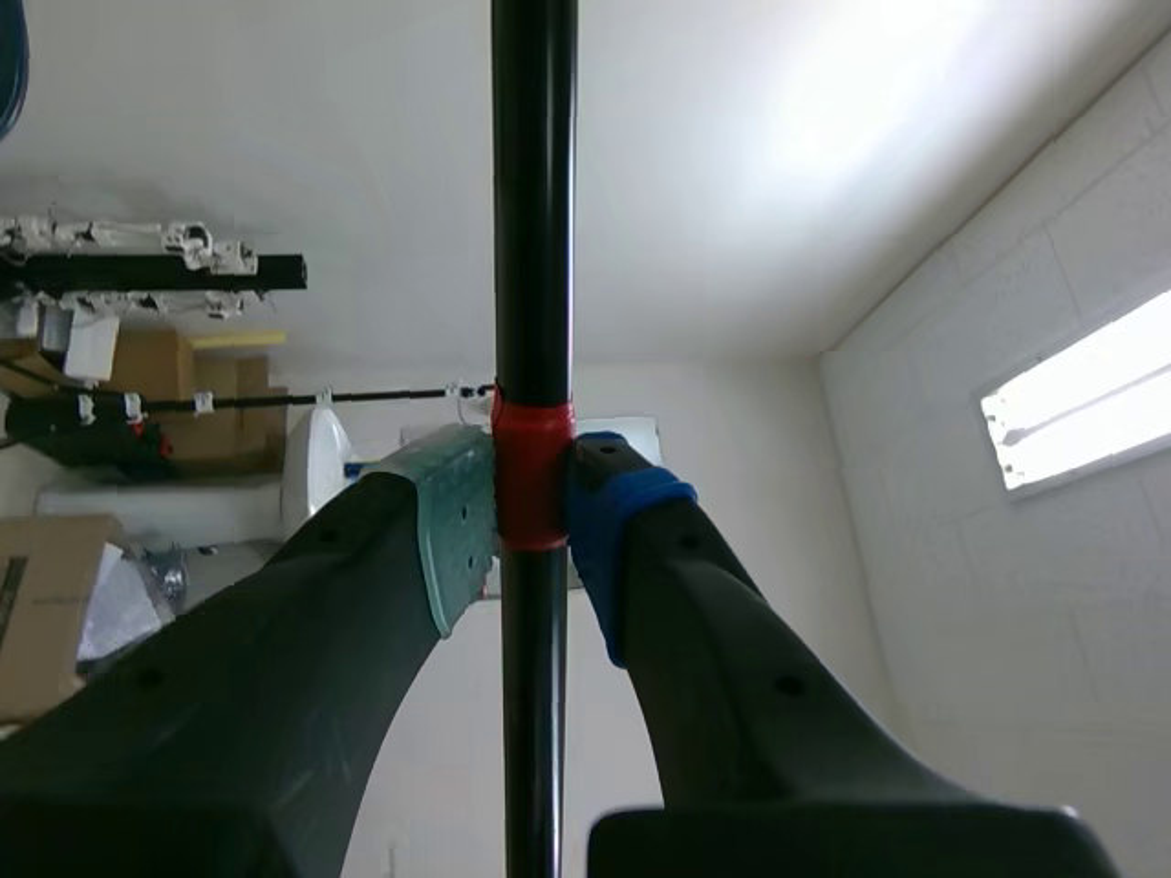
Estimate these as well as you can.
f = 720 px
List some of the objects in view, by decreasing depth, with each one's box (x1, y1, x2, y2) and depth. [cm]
- cardboard box: [165, 357, 287, 477], 217.9 cm
- cardboard box: [104, 327, 194, 401], 199.9 cm
- cardboard box: [0, 516, 123, 724], 165.8 cm
- fluorescent ceiling light: [981, 293, 1171, 490], 157.5 cm
- black horizontal rod: [0, 254, 307, 300], 155.6 cm

